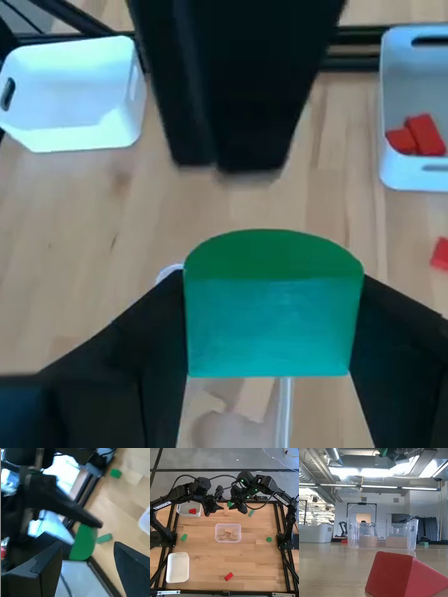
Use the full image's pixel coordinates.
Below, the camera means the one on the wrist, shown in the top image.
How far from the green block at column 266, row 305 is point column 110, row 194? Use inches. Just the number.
19.6
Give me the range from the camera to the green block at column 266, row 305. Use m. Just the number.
0.091
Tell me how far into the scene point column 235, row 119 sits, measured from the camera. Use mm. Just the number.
70
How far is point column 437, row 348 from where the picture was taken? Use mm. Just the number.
64
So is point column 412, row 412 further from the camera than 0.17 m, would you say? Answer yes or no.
no
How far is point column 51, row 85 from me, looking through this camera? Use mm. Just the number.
631
